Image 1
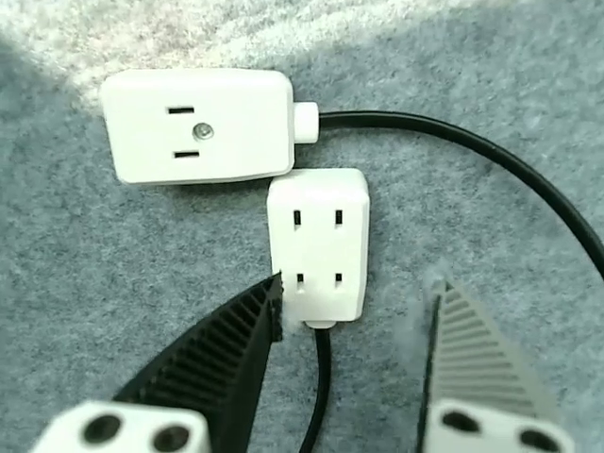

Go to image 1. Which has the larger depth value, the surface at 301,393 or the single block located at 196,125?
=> The surface at 301,393.
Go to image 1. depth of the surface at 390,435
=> 189 mm.
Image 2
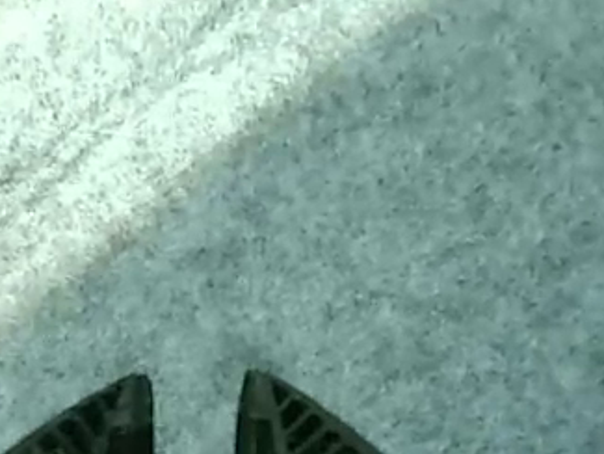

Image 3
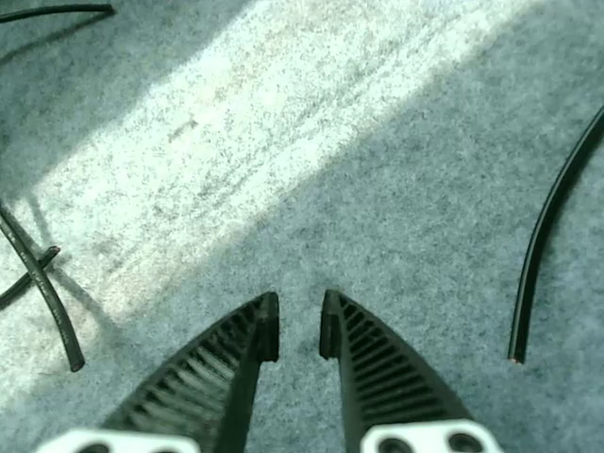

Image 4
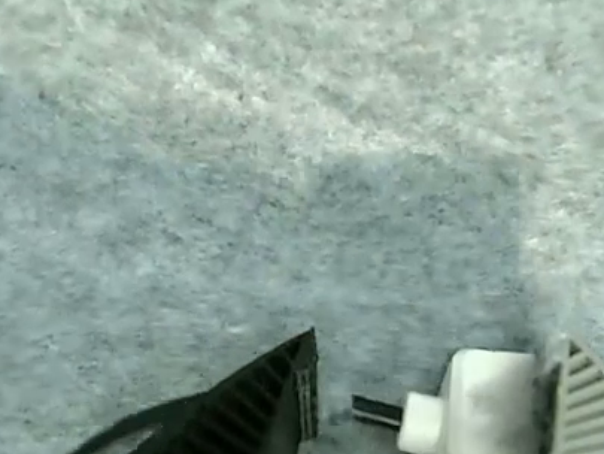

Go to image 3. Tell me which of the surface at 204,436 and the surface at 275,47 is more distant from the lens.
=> The surface at 275,47.
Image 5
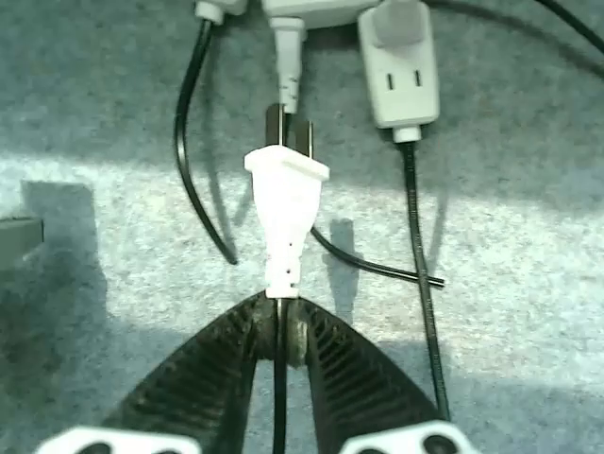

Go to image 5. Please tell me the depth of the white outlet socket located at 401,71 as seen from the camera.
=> 186 mm.
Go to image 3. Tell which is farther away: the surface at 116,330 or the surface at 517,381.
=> The surface at 116,330.
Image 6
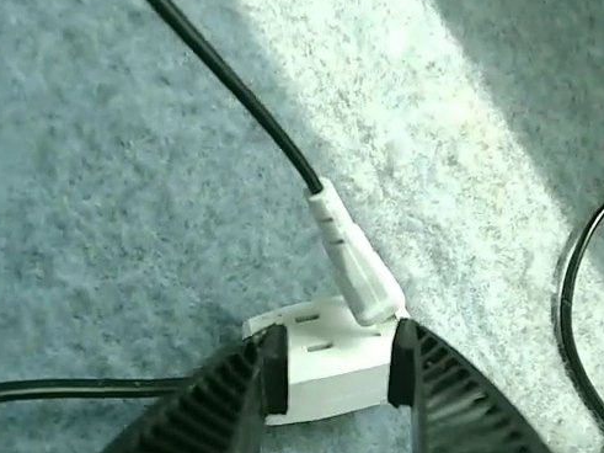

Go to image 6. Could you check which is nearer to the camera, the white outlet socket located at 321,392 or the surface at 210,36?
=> The white outlet socket located at 321,392.
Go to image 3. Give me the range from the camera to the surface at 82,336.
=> 178 mm.
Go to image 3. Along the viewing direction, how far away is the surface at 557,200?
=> 152 mm.
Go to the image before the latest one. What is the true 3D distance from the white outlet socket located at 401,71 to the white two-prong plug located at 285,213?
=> 100 mm.
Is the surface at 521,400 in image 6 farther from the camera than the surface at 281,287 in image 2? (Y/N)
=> Y.
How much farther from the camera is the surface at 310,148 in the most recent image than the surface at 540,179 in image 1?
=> 63 mm.
